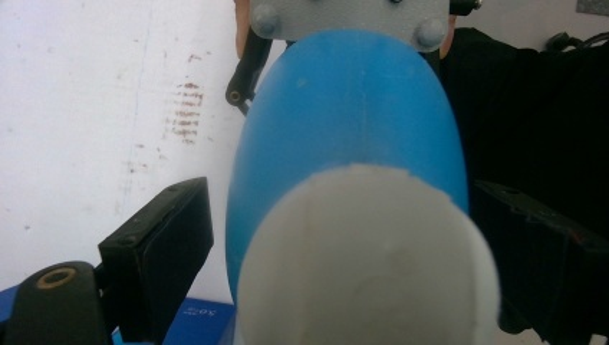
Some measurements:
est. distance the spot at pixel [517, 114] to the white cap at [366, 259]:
478mm.
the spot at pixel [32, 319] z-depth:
64mm.
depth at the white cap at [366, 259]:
46mm.
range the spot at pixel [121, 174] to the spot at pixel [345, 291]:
403mm.
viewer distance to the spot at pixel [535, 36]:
1021mm.
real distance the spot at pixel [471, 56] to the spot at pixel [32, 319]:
527mm.
